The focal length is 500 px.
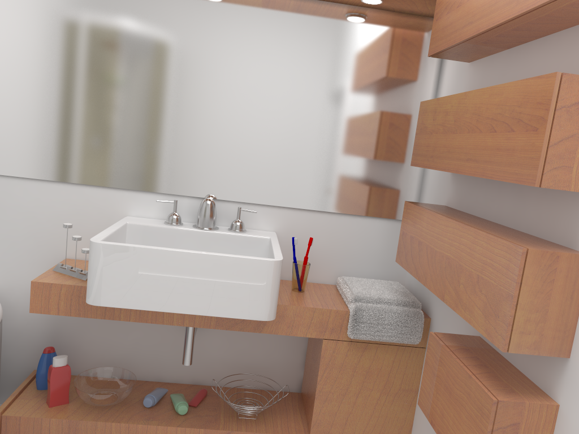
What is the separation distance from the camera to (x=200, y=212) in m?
2.10

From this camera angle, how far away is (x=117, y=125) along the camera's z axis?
2117 mm

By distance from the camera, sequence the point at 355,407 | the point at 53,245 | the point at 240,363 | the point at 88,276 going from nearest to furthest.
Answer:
the point at 88,276
the point at 355,407
the point at 53,245
the point at 240,363

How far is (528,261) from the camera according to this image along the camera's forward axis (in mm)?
1114

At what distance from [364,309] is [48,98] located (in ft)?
5.09

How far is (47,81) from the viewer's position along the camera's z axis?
207 cm

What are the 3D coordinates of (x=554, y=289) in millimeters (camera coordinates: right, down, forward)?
(597, 162, 1130)

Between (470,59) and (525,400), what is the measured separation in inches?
47.3

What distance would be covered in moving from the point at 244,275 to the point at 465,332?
2.52ft

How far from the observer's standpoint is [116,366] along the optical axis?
2.29m

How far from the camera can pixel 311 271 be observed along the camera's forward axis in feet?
7.51

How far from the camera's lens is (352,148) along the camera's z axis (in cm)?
221

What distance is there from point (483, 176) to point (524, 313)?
0.38 meters

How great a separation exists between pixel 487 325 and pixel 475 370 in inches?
6.5

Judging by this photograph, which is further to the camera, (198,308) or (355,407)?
(355,407)

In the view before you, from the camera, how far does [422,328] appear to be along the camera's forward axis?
1959mm

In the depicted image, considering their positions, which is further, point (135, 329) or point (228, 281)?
point (135, 329)

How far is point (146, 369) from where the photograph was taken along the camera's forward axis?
2.30m

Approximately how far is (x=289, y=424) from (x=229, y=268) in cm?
82

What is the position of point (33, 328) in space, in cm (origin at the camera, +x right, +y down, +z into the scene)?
(-114, 50, 223)

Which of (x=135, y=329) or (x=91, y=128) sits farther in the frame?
(x=135, y=329)

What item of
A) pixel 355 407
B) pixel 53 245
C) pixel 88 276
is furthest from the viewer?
pixel 53 245

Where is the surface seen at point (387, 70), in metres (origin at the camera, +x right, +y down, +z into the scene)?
(0.42, -0.63, 2.17)
